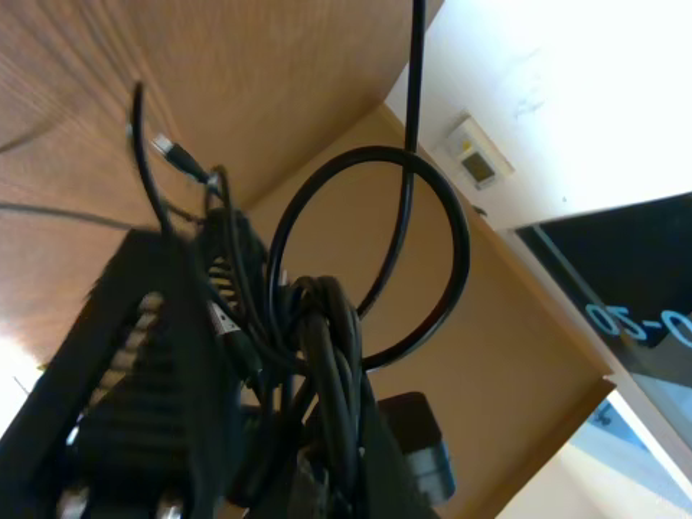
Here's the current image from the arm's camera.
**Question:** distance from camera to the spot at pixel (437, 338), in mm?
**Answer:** roughly 973 mm

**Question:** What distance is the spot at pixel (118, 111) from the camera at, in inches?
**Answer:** roughly 11.4 in

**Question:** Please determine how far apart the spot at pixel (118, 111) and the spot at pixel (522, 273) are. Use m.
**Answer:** roughly 0.904 m

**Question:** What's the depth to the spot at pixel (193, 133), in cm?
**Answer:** roughly 40.1 cm

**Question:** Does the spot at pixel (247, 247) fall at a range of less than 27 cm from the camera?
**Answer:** yes

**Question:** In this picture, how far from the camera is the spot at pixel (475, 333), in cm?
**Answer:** roughly 98.6 cm

